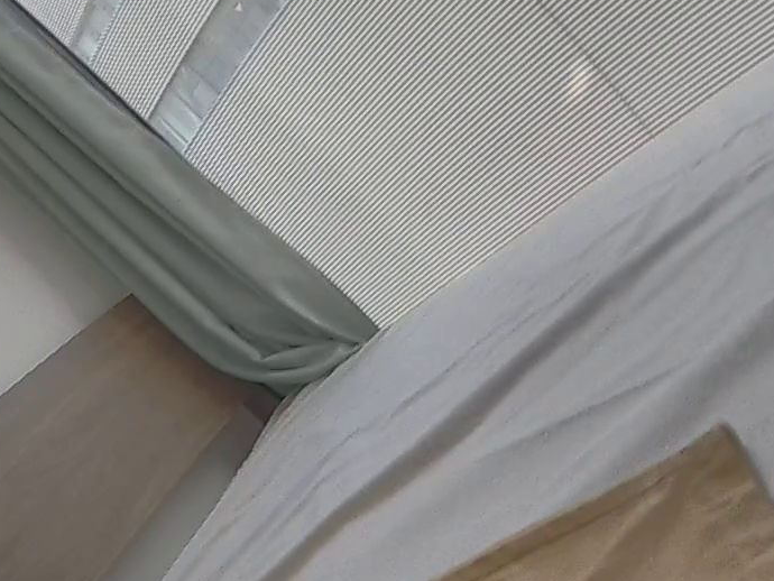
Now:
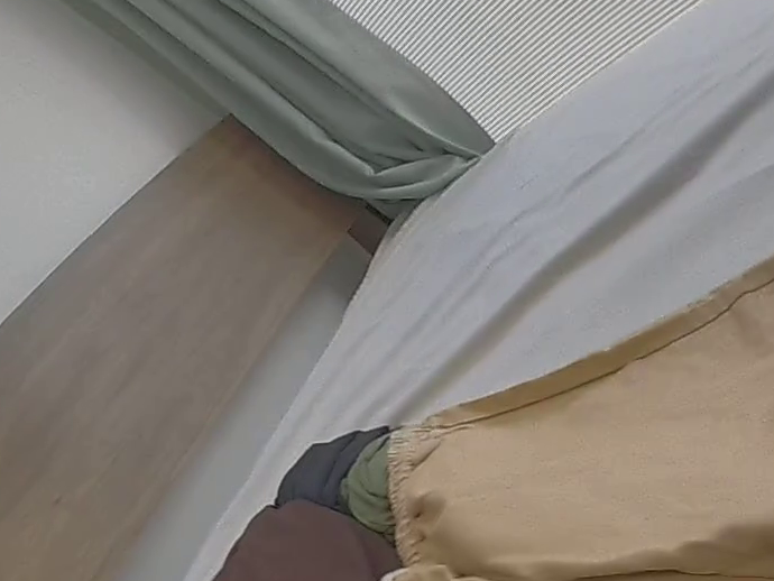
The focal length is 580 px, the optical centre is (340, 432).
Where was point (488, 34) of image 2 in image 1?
[372, 227]
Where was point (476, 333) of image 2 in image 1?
[275, 566]
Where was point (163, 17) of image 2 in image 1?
[75, 197]
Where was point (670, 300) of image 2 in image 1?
[400, 579]
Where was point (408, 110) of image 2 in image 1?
[294, 300]
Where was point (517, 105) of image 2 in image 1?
[400, 294]
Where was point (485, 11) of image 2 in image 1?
[369, 206]
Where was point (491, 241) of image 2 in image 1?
[328, 455]
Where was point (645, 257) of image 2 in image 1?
[404, 521]
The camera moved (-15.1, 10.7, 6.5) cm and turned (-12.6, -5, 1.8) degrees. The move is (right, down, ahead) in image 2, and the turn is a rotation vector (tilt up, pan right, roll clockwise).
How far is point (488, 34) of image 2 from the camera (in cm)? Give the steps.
Same point in image 1: (372, 227)
Lens distortion: too large to triangulate
Depth by eye: about 103.3 cm
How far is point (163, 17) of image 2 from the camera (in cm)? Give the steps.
Same point in image 1: (75, 197)
Lens distortion: too large to triangulate
Depth by eye: about 105.6 cm
